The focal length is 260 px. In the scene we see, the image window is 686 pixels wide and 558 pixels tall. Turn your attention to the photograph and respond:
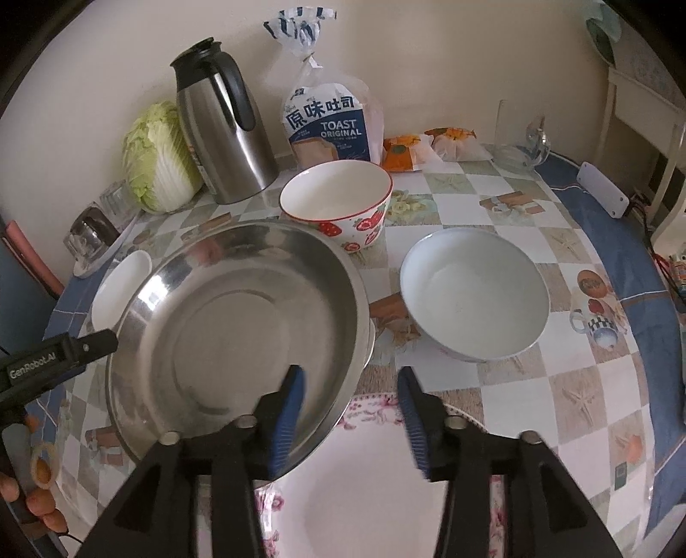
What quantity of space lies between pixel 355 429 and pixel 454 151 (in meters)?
0.404

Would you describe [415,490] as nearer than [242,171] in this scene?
Yes

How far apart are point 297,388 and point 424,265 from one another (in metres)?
0.140

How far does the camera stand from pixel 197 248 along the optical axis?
8.98 inches

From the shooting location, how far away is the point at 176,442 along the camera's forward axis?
6.2 cm

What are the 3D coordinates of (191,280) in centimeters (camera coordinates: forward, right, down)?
(22.7, -15.4, -2.2)

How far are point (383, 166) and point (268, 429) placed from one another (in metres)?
0.365

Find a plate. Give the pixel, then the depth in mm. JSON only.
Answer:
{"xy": [377, 485], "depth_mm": 149}

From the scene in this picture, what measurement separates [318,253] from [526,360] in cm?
19.3

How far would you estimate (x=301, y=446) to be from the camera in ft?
0.384

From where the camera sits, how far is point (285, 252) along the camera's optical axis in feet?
0.705

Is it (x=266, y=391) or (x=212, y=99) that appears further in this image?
(x=212, y=99)

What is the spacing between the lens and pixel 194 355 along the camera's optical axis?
19.0 cm

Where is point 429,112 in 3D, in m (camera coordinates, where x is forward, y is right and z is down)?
(0.379, 0.153, -0.353)

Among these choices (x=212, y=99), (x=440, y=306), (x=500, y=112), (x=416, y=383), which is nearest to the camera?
(x=416, y=383)

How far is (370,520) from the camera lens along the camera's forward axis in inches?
5.32

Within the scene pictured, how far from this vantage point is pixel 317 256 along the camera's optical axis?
7.71 inches

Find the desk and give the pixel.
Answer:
(575,386)

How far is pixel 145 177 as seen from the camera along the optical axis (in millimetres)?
305
